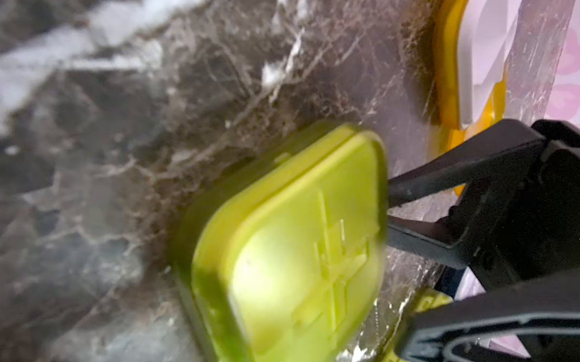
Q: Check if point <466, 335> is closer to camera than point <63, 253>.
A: no
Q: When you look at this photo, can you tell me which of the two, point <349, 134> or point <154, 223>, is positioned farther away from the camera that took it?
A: point <349, 134>
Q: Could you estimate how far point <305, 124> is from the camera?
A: around 11.2cm
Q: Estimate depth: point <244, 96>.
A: around 9.2cm
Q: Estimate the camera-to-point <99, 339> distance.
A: around 7.5cm
